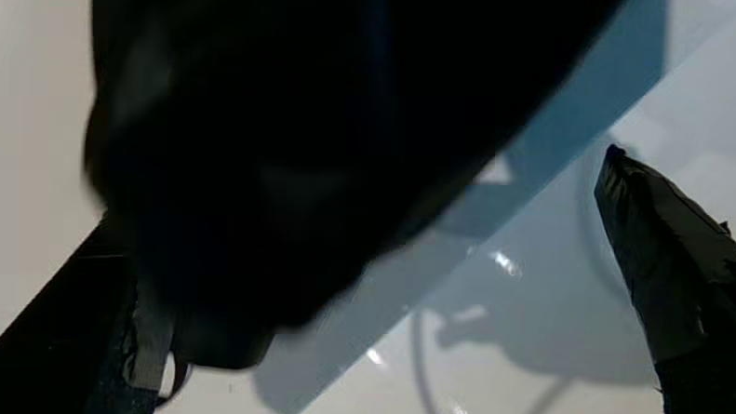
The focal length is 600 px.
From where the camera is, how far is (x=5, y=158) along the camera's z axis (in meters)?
0.211

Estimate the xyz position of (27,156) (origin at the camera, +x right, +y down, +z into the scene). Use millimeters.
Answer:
(-122, -18, 209)

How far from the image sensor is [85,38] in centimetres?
19.2

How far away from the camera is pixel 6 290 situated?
0.227 m

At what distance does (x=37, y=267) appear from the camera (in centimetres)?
22.2

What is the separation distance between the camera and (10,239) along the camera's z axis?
8.66 inches

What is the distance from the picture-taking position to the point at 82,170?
0.207 m

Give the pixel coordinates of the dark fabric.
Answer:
[327,62]

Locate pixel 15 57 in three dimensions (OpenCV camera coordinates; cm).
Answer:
(-12.1, -5.1, 19.9)

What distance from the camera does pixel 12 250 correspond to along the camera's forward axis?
22.1 centimetres

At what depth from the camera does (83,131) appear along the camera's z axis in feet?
0.663

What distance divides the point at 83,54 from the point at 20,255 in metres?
0.083
